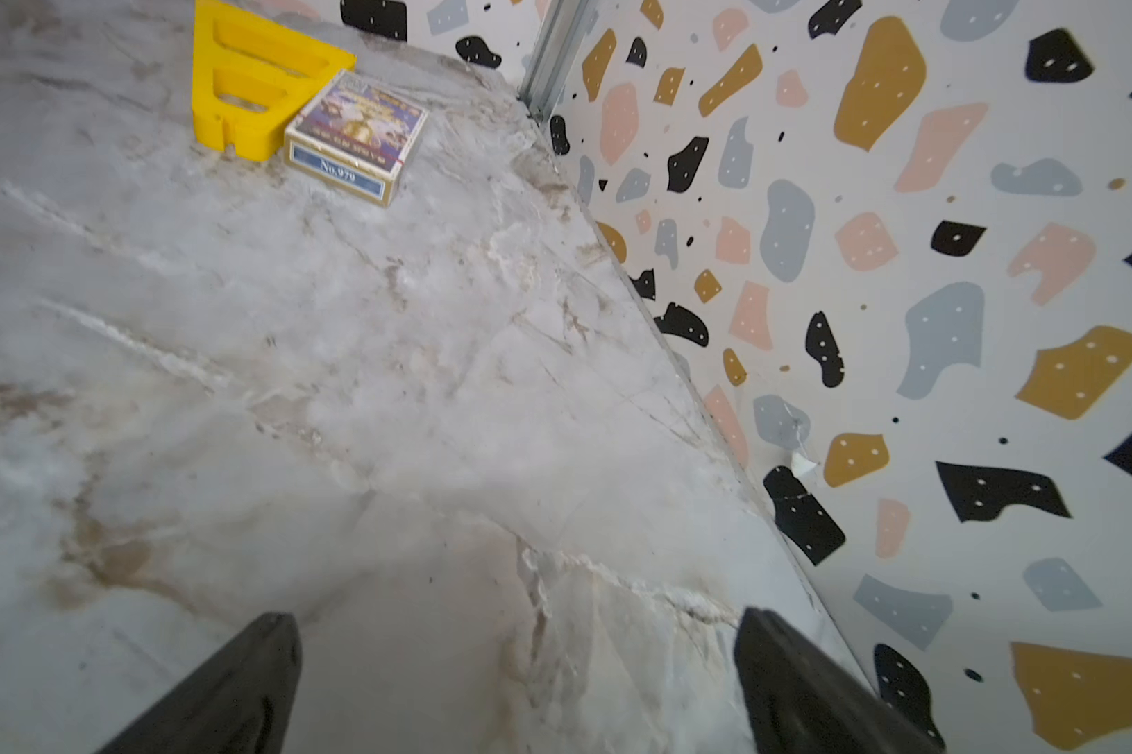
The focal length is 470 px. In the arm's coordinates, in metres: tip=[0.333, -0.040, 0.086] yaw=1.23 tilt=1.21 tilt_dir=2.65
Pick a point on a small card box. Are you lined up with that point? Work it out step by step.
Small card box: at (359, 136)
Spot straight below the gripper: (435, 697)
Error right in the picture ≈ -0.084 m
Error up in the picture ≈ 0.246 m
Picture right, in the arm's axes = (cos(yaw), sin(yaw)) = (cos(1.23), sin(1.23)) = (0.334, 0.942)
Picture up, in the arm's axes = (-sin(yaw), cos(yaw)) = (-0.942, 0.334)
Move = error right · picture right + error up · picture up = -0.084 · (0.334, 0.942) + 0.246 · (-0.942, 0.334) = (-0.260, 0.003) m
Goal = tip + move = (0.333, -0.040) + (-0.260, 0.003) = (0.073, -0.037) m
Distance to move = √((-0.260)² + 0.003²) = 0.260 m
Lined up (within 0.02 m)? 0.260 ≥ 0.02, so no
